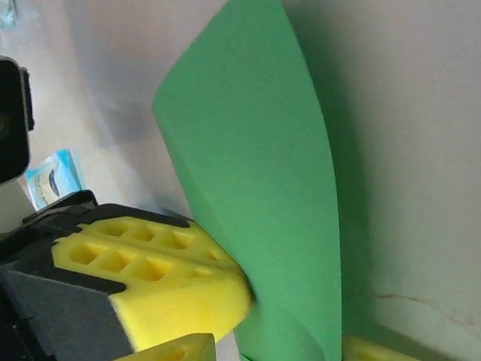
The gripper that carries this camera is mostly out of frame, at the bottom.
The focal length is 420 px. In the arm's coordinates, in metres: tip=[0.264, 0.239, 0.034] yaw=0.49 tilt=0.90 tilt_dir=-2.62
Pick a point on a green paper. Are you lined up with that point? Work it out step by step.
Green paper: pixel (237, 111)
Going straight down, the gripper lands at: (324, 320)
Error right in the picture ≈ -0.031 m
Error up in the picture ≈ 0.046 m
Picture right, in the arm's axes = (cos(yaw), sin(yaw)) = (cos(0.49), sin(0.49)) = (0.882, 0.471)
Picture up, in the arm's axes = (-sin(yaw), cos(yaw)) = (-0.471, 0.882)
Move = error right × picture right + error up × picture up = -0.031 × (0.882, 0.471) + 0.046 × (-0.471, 0.882) = (-0.049, 0.026) m
Goal = tip + move = (0.264, 0.239) + (-0.049, 0.026) = (0.215, 0.265) m
Distance to move = √((-0.049)² + 0.026²) = 0.055 m
Lined up (within 0.02 m)? 0.055 ≥ 0.02, so no
